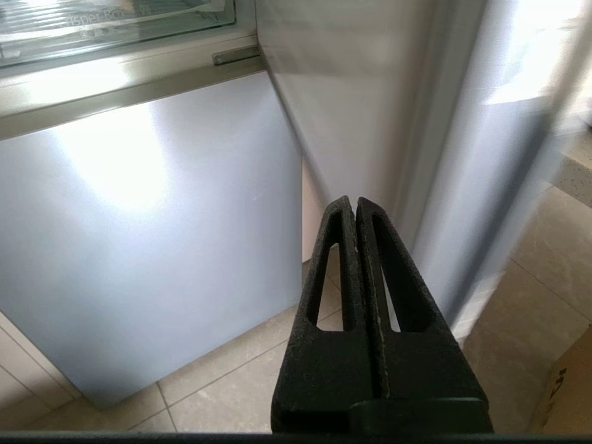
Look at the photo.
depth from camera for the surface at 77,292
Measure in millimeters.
772 millimeters.
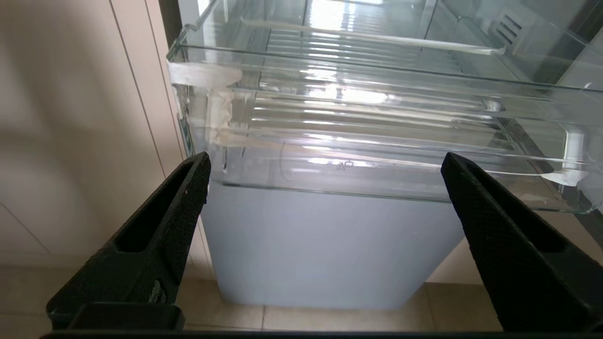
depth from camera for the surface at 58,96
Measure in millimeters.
575 millimeters.
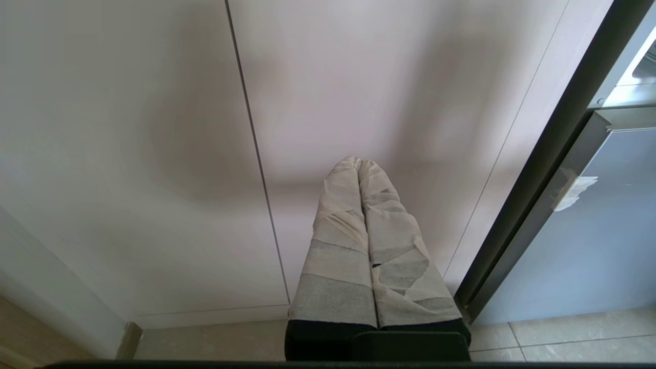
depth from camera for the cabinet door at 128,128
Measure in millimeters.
530 millimeters.
